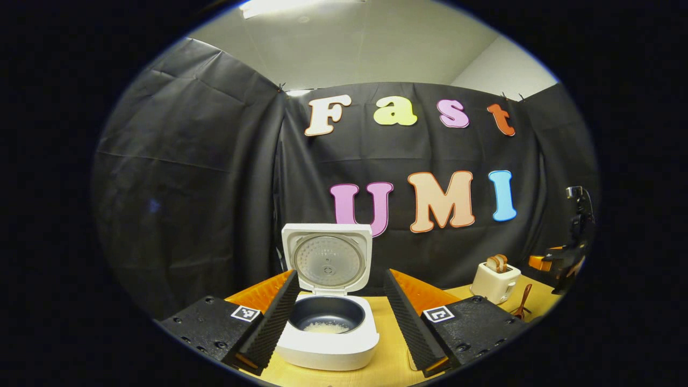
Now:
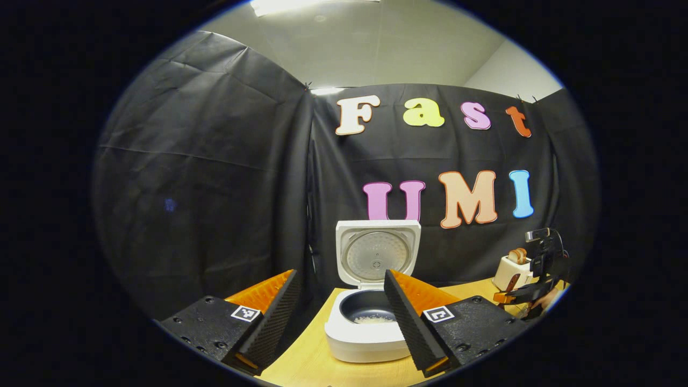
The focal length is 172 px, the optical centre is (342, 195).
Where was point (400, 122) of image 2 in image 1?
[370, 122]
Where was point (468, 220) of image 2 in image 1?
[442, 224]
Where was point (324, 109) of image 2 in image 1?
[296, 110]
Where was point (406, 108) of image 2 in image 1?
[377, 107]
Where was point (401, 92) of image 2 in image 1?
[374, 90]
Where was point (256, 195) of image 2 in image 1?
[218, 196]
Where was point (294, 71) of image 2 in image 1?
[273, 73]
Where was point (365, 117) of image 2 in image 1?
[335, 117]
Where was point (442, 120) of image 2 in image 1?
[414, 119]
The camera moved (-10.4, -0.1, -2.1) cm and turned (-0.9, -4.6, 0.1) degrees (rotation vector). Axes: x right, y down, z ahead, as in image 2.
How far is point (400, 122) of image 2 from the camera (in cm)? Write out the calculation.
In image 1: (370, 122)
Lens distortion: too large to triangulate
Depth ≈ 81.9 cm
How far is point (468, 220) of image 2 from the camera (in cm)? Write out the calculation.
In image 1: (442, 224)
Lens distortion: too large to triangulate
Depth ≈ 64.5 cm
